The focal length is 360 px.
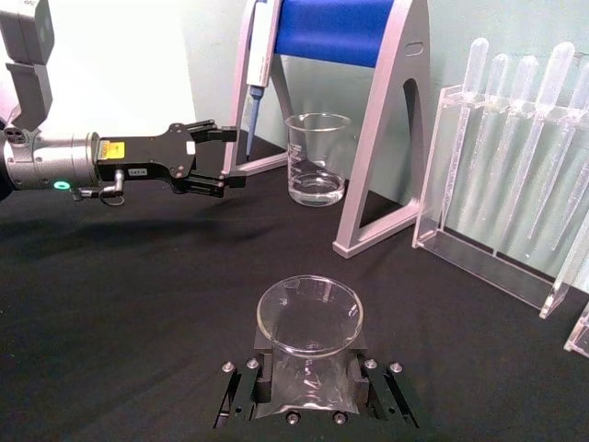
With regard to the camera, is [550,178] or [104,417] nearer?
[104,417]

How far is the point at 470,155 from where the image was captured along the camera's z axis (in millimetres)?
416

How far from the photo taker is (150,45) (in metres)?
0.92

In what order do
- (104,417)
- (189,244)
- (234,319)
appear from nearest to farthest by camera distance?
(104,417), (234,319), (189,244)

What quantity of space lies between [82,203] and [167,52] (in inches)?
22.49

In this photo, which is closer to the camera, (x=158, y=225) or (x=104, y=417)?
(x=104, y=417)

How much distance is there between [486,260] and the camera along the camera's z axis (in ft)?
1.33

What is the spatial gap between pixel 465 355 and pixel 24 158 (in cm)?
42.9

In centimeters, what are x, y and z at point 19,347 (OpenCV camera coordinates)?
(-24.2, 11.2, 31.8)

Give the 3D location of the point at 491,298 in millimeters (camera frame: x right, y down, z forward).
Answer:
(201, 78, 362)

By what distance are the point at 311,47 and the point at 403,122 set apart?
15.7cm

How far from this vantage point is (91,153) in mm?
346

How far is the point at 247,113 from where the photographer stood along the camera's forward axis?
0.64 m

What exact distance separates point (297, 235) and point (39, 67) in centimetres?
30.9

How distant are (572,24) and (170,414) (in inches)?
18.11

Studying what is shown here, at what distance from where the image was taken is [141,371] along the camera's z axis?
0.30 metres

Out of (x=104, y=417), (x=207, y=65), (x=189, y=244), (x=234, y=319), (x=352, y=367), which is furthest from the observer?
(x=207, y=65)

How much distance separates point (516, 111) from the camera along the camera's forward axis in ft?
1.02

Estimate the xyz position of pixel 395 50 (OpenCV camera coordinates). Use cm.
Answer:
(9.8, -16.2, 34.1)

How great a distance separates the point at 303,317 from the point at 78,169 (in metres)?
0.29

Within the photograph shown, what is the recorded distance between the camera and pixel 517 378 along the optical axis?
286mm

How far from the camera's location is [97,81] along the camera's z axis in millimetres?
888

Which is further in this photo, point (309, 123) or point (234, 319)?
point (309, 123)
